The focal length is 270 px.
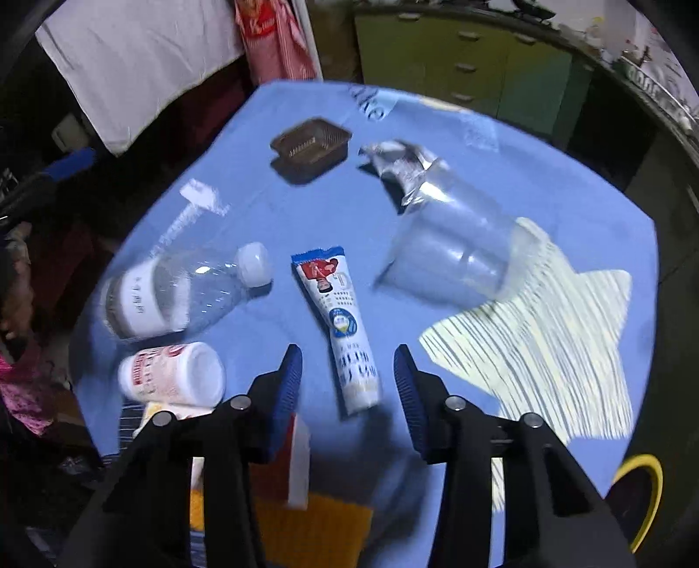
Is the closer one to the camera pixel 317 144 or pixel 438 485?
pixel 438 485

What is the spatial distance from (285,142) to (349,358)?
242mm

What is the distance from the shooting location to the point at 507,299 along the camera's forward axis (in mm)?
168

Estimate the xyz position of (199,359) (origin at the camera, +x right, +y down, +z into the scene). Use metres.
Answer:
(-0.096, 0.048, 0.154)

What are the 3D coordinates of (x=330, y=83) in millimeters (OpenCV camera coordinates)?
(-22, -308, 321)

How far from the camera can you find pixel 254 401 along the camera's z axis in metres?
0.081

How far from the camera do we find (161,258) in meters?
0.178

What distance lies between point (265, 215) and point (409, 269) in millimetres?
144

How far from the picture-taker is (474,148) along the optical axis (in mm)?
236

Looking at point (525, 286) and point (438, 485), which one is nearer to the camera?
point (438, 485)

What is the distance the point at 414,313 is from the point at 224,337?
145 millimetres

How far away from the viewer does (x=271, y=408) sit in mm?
78

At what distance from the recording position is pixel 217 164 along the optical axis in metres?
0.306

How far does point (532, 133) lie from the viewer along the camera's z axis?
3.963 feet

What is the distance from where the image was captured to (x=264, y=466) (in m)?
0.106

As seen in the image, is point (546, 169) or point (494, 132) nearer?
point (546, 169)

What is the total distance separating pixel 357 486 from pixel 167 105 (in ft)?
3.855

